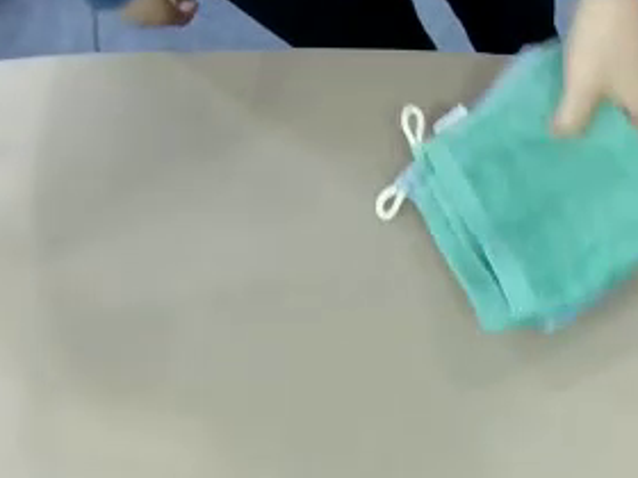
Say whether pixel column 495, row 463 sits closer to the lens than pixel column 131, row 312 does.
yes
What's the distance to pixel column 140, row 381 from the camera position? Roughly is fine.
around 75 cm
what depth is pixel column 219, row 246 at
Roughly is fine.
around 76 cm
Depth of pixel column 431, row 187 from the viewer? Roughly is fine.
around 65 cm
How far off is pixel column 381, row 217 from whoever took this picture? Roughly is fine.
around 72 cm
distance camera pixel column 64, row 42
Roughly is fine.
around 215 cm
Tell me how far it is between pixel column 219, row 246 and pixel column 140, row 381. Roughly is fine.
around 14 cm
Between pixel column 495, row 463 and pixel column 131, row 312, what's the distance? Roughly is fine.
around 37 cm
